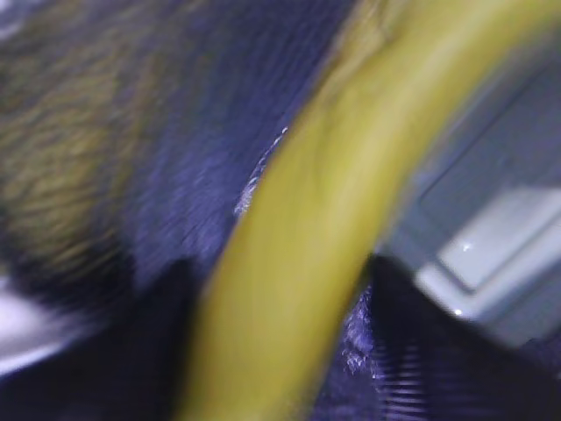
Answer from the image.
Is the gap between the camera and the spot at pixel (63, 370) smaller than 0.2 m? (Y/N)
Y
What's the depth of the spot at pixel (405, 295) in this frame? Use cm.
9.1 cm or so.
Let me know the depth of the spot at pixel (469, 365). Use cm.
7.0 cm.
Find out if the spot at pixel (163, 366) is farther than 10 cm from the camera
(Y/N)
N
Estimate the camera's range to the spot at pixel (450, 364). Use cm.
7.0 cm.
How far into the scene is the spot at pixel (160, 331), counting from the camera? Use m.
It's 0.080 m away.
